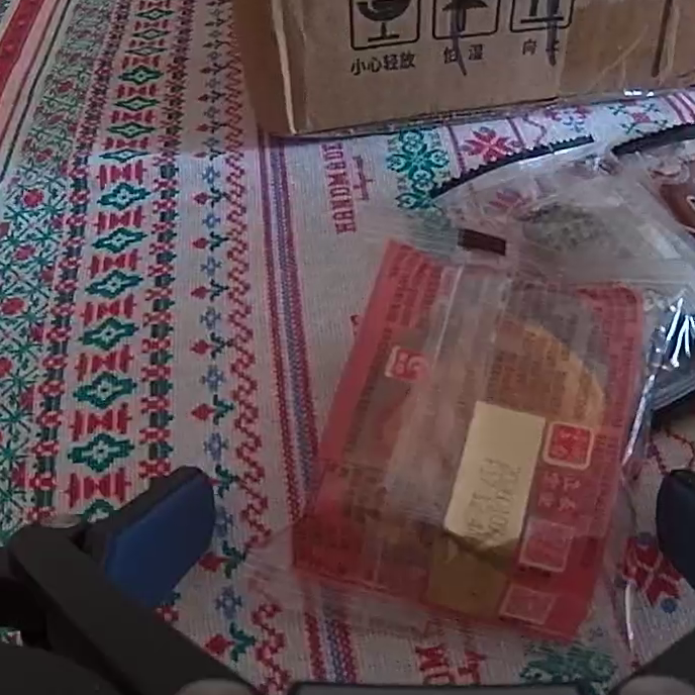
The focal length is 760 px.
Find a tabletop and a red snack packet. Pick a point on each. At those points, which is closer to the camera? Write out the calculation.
Tabletop: pixel (41, 249), depth ≈ 20.5 cm
Red snack packet: pixel (486, 430), depth ≈ 14.2 cm
Comparison: 14.2 < 20.5
Closer: red snack packet
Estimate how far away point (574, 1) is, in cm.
21.5
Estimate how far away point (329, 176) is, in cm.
22.7
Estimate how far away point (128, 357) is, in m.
0.181
